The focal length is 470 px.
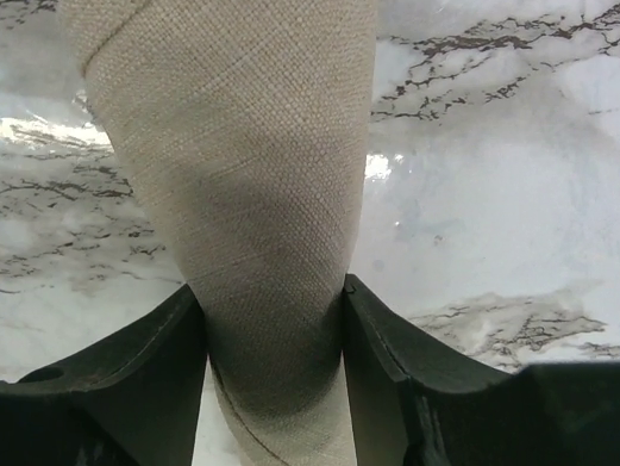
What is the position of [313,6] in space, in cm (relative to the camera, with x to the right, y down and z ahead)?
(0.1, -4.3, 8.8)

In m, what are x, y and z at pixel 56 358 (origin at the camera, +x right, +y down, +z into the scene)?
(-0.086, 0.043, 0.156)

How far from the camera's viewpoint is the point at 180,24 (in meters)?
0.084

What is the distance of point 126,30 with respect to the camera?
8.6 centimetres

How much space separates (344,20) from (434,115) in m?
0.055

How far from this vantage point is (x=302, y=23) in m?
0.088

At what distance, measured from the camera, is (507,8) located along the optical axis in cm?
12.6

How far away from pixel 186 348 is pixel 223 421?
8.8 cm

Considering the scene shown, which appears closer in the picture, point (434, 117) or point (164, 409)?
point (164, 409)

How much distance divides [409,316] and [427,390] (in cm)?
12.1

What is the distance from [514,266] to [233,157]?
12.1 centimetres

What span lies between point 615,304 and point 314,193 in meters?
0.155

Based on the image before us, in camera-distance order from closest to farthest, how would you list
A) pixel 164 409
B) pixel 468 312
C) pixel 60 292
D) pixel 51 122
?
1. pixel 164 409
2. pixel 51 122
3. pixel 60 292
4. pixel 468 312

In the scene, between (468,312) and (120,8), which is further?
(468,312)

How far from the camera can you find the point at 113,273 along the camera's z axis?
144 mm

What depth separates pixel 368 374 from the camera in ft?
0.314

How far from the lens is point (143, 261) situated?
14.4 cm

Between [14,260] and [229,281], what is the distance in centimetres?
7.2

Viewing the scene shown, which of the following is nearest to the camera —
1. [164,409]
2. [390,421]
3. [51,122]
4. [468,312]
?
[390,421]

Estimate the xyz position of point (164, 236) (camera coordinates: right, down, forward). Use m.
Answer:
(-0.036, 0.001, 0.115)

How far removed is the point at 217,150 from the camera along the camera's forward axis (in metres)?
0.097

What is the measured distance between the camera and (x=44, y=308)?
145 mm

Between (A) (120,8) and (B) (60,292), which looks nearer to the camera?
(A) (120,8)
